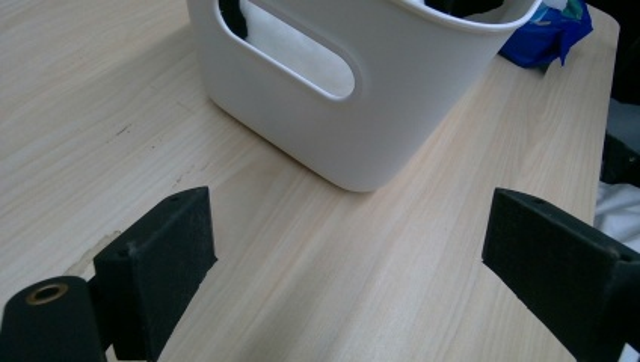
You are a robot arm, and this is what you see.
### Checking: how far is the bin at 393,113 from my camera right now (inches)?
6.6 inches

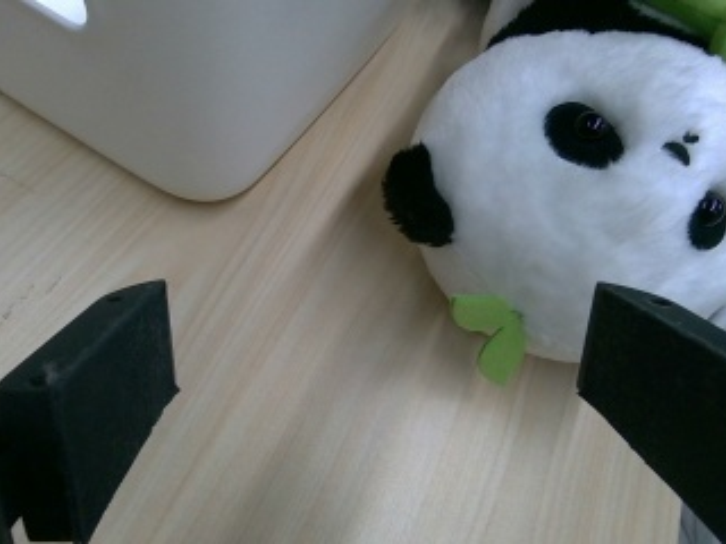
### Checking: how far is the bin at 193,78 from my camera right now (inches)?
6.4 inches

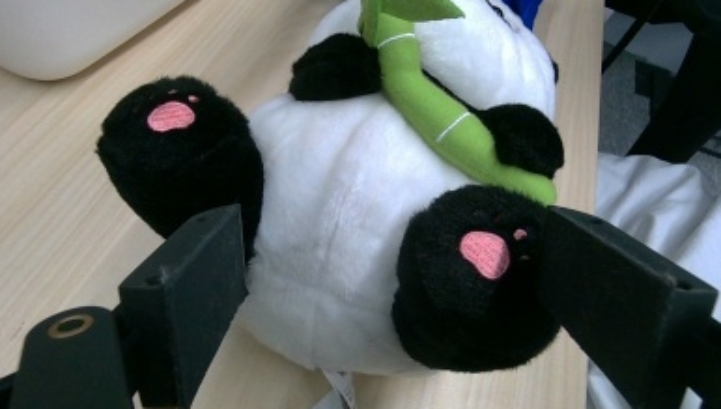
### Checking: how far is the green bamboo stalk at 426,98 from my camera right now (inches)?
5.9 inches

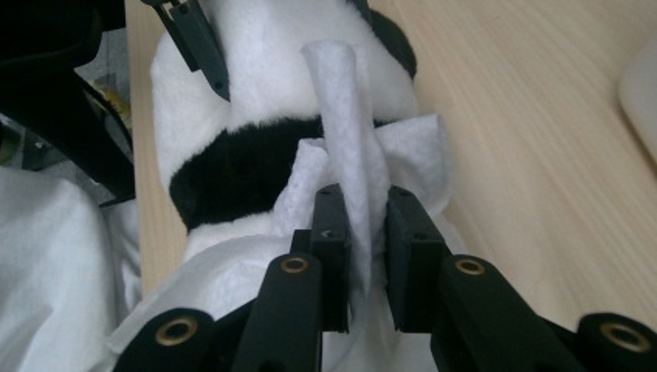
### Checking: how far is the surface at 563,216 from my camera right now (inches)?
8.3 inches

